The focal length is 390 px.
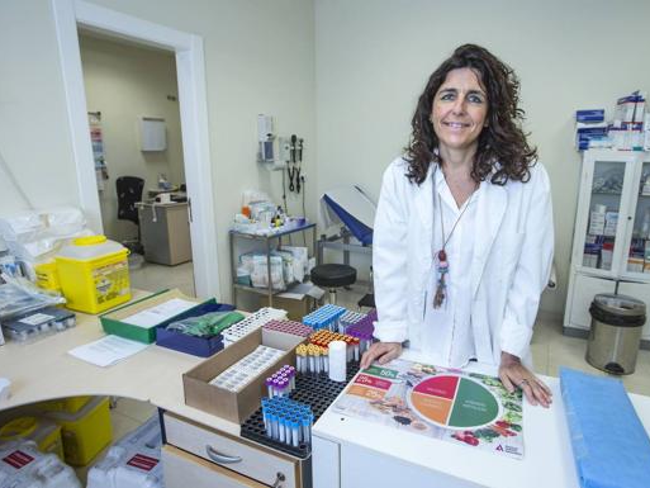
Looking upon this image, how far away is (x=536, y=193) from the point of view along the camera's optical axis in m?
1.09

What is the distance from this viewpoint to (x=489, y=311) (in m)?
1.19

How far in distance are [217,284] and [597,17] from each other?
3.45 meters

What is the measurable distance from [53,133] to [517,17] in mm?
3267

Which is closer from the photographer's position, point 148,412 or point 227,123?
point 148,412

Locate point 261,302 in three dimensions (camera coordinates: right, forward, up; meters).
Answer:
(-0.53, 3.41, -0.50)

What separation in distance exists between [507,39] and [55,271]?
3445mm

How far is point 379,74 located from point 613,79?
6.20ft

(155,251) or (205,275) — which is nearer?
(205,275)

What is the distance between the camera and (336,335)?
125 centimetres

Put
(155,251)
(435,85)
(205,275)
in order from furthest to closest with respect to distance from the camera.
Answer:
1. (155,251)
2. (205,275)
3. (435,85)

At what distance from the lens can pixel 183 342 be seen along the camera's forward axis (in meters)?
1.46

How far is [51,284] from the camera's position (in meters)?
1.85

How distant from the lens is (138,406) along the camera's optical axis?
2.47 m

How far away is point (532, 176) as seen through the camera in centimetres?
110

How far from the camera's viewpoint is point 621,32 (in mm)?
2743

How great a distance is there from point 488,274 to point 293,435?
711mm

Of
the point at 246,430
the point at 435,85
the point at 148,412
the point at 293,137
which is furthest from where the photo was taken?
the point at 293,137

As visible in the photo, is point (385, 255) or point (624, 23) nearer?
point (385, 255)

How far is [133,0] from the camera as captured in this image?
2274mm

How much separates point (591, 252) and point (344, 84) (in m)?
2.65

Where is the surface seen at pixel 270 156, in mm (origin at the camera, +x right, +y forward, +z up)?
(-452, 3352, 734)

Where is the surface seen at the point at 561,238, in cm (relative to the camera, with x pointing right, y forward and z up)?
(199, 319, 4)
